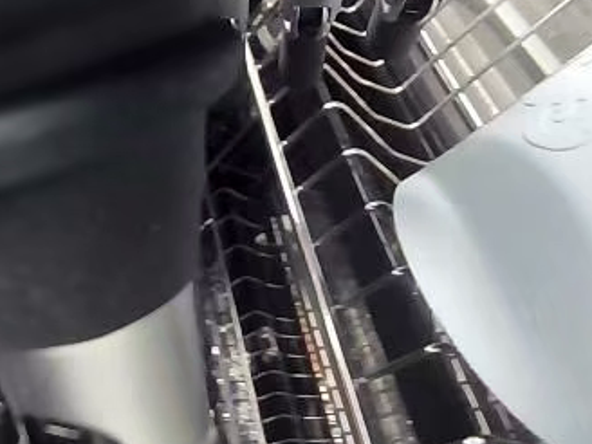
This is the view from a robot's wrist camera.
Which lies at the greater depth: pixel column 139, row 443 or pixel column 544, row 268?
pixel column 544, row 268
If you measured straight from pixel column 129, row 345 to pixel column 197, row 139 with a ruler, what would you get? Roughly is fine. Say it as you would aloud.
three centimetres
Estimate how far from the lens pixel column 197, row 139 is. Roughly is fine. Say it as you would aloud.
six centimetres
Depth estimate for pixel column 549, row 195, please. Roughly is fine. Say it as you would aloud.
twelve centimetres
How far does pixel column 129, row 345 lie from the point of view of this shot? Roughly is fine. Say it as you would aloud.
seven centimetres
